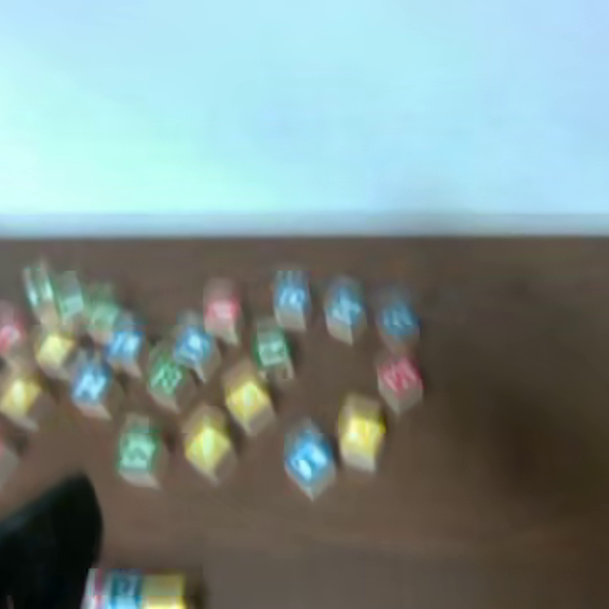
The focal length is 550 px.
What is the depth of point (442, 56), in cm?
48.2
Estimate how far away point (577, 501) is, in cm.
43.6
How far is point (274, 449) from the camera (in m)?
0.477
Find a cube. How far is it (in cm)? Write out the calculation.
Position in the image: (307, 450)
Edge pixels: (289, 474), (329, 445)
Size in the image = sqrt((329 - 289)^2 + (474 - 445)^2) = 49 px
Actual size: about 3.8 cm
Depth = focal length * actual size / size in the image = 550 * 3.8 / 49 = 42.7 cm
